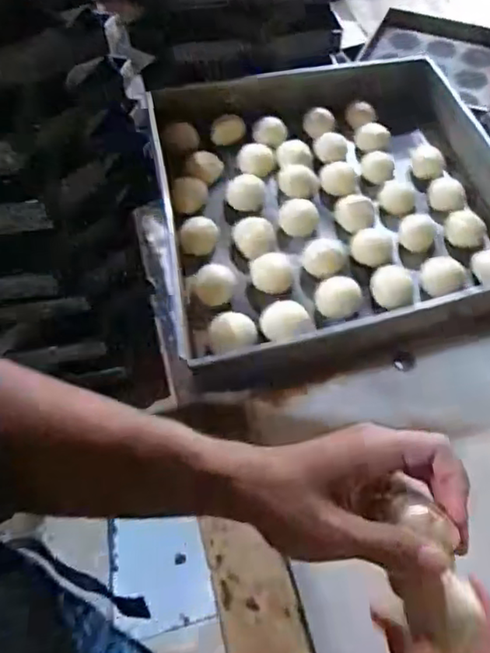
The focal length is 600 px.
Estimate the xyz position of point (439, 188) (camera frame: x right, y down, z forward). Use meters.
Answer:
(0.257, -0.183, 0.740)

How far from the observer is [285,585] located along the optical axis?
54.9 centimetres

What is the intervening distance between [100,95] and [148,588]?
121.3 centimetres

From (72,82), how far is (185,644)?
4.452ft

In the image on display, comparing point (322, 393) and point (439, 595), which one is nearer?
point (439, 595)

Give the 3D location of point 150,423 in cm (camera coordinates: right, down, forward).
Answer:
(-5.6, 5.6, 41.8)

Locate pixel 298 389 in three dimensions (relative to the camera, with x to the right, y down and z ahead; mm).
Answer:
(59, 58, 634)

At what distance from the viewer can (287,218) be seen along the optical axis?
0.725 m

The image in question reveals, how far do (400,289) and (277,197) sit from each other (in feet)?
0.684

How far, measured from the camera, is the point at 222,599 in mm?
550

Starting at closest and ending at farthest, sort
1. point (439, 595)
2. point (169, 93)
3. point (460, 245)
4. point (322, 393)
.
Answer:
point (439, 595), point (322, 393), point (460, 245), point (169, 93)

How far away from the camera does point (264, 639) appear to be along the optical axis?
52.5cm

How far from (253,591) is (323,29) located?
3.917 feet

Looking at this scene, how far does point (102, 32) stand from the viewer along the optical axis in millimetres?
1507

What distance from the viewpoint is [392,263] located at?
67.8 centimetres

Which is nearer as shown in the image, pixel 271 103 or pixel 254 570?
pixel 254 570

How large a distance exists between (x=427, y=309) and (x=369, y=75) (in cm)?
39.8

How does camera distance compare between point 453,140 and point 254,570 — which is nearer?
point 254,570

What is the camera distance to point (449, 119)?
2.321 ft

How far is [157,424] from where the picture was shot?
41.6 centimetres

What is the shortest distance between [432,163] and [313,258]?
0.754 ft

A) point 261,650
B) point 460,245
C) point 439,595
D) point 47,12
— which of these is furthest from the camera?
point 47,12

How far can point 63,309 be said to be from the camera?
1.262m
